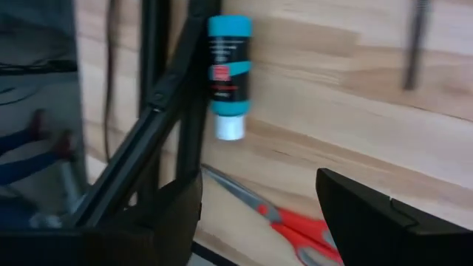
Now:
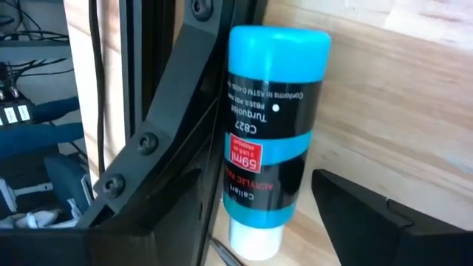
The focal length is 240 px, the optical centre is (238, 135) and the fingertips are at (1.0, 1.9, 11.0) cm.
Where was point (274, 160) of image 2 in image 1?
[235, 71]
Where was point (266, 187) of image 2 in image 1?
[233, 85]
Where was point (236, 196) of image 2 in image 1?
[218, 98]
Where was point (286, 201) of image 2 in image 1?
[243, 94]
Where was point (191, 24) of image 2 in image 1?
[192, 16]
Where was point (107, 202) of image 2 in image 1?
[154, 106]
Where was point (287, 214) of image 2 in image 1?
[246, 106]
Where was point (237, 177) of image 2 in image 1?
[219, 86]
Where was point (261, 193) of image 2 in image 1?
[231, 89]
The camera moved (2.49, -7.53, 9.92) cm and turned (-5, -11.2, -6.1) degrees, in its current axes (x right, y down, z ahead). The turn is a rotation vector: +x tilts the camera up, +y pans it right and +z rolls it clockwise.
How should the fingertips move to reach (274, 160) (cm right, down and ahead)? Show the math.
Match in image 1: (235, 71)
Lens distortion: small
Without the rotation = (235, 71) rotated by (5, 11.2, 6.1) degrees = (291, 49)
Parallax in y = 49 - 160 = -111 px
Pixels from centre = 49 - 135 = -86 px
Depth = (focal length * move down - pixels from centre * move ahead) / parallax = (240 * (-7.53) - (-86) * 9.92) / (-111) = (-1807.2 - (-853.12)) / (-111) = -954.08 / (-111) = 8.6 cm
Right of the camera = (x - centre x) * depth / focal length = (274 - 238) * 8.6 / 240 = 1.3 cm
Down from the camera = (y - centre y) * depth / focal length = (160 - 135) * 8.6 / 240 = 0.9 cm
From the fingertips = (right, down, depth) - fingertips = (1.3, 0.9, 8.6) - (1.0, 1.9, 11.0) = (0.3, -1.0, -2.4) cm
If I closed now, would that point be between the fingertips? maybe
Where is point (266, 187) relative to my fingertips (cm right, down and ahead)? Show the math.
Match in image 1: (233, 85)
Lens distortion: small
Without the rotation = (233, 85) rotated by (5, 11.2, 6.1) degrees = (287, 64)
Parallax in y = 64 - 187 = -123 px
Pixels from centre = 64 - 135 = -71 px
Depth = (focal length * move down - pixels from centre * move ahead) / parallax = (240 * (-7.53) - (-71) * 9.92) / (-123) = (-1807.2 - (-704.32)) / (-123) = -1102.88 / (-123) = 9.0 cm
Right of the camera = (x - centre x) * depth / focal length = (266 - 238) * 9.0 / 240 = 1.1 cm
Down from the camera = (y - centre y) * depth / focal length = (187 - 135) * 9.0 / 240 = 1.9 cm
From the fingertips = (right, down, depth) - fingertips = (1.1, 1.9, 9.0) - (1.0, 1.9, 11.0) = (0.1, 0.0, -2.0) cm
If I closed now, would that point be between the fingertips? yes
